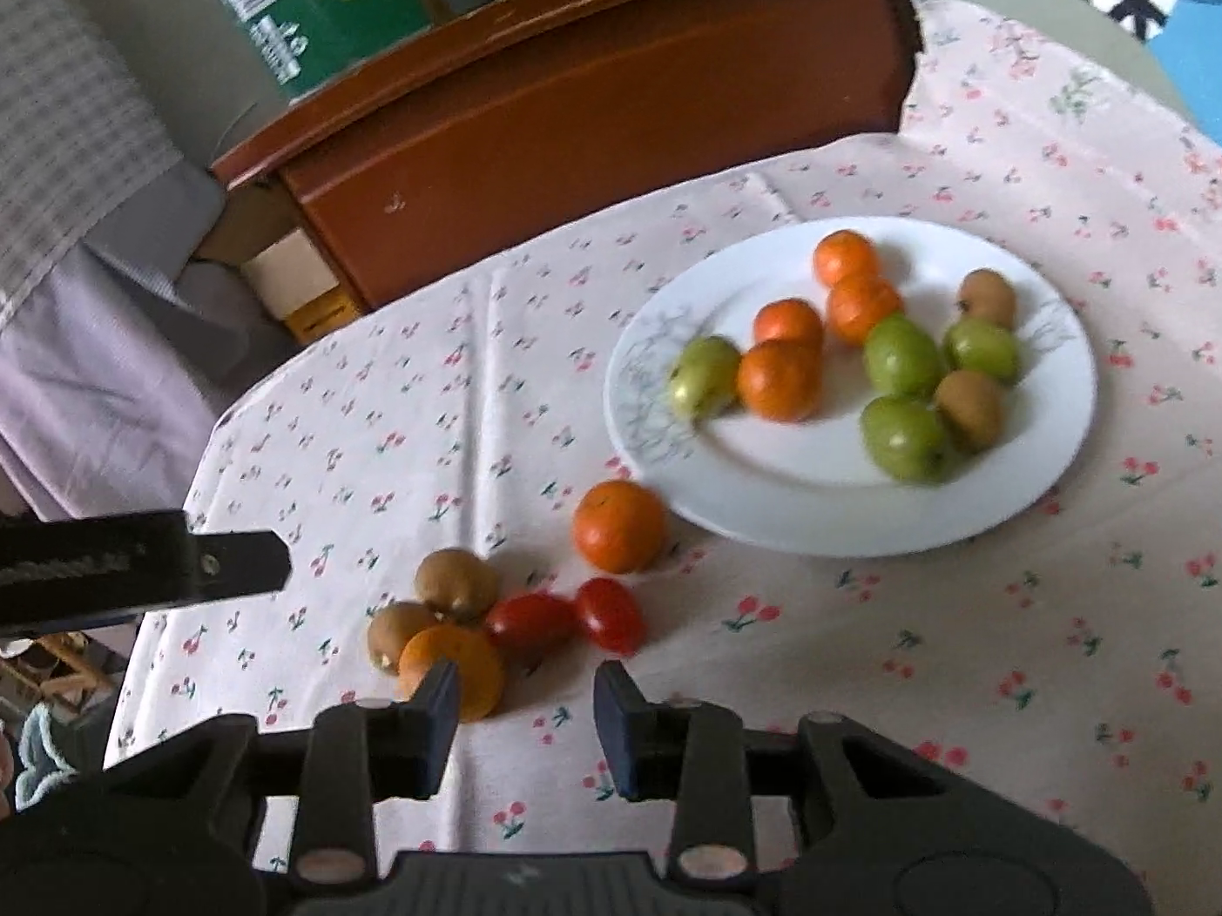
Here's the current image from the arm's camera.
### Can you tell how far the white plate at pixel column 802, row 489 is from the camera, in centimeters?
20

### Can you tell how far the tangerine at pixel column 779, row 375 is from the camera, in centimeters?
21

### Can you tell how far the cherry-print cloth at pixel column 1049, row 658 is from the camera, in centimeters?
13

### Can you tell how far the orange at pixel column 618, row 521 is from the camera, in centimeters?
21

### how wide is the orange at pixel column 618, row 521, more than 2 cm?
Yes.

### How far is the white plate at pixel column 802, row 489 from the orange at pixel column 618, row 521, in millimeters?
63

